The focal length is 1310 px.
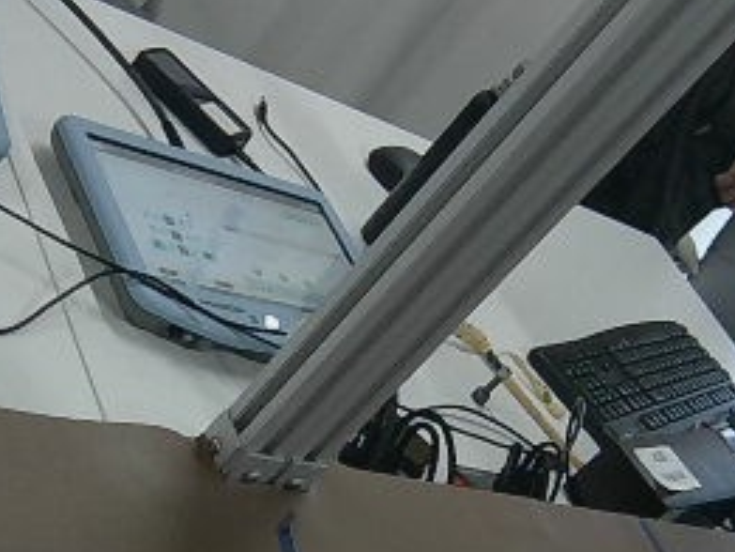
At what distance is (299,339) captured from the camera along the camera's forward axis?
663 mm

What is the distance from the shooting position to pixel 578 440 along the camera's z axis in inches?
50.98

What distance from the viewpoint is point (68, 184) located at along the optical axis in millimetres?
1016

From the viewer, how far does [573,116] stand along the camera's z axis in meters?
0.594

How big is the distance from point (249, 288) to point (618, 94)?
0.489 meters

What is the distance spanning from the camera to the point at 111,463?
25.23 inches

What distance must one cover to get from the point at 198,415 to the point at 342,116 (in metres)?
0.667

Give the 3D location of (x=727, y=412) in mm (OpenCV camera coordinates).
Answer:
(427, 163, 1578)

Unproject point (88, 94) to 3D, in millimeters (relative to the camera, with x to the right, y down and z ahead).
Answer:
(-242, -157, 1150)

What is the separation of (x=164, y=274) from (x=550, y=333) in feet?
1.980

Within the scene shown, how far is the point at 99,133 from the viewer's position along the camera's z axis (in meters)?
1.050

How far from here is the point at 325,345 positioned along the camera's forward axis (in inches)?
25.76

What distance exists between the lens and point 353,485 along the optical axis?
0.771 meters

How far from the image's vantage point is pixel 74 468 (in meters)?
0.620

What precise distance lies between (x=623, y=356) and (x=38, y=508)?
1015 millimetres

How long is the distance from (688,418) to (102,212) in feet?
2.582

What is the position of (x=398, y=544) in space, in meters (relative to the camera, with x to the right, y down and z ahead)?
(0.019, 0.157, 0.757)
